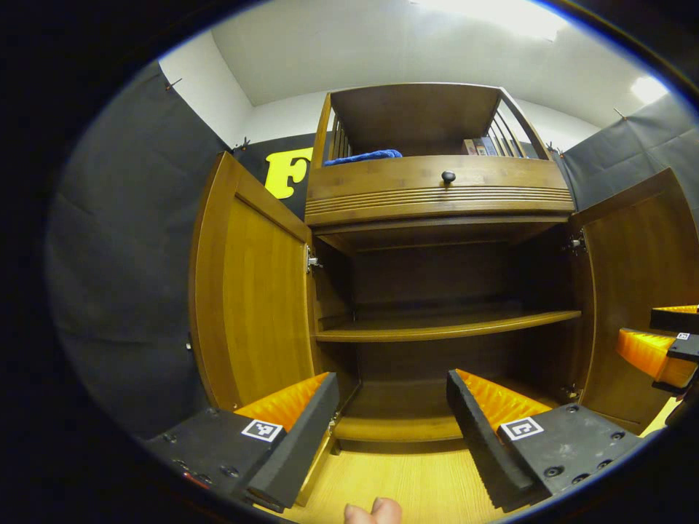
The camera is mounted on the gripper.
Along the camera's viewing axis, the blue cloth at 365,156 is 50 centimetres out.
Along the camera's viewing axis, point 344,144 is 80 centimetres out.
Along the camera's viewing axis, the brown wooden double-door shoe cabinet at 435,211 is 40 centimetres out.
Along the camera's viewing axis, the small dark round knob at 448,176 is 38 centimetres out.
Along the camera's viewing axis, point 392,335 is 38 centimetres out.
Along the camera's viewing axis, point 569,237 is 32 centimetres out.
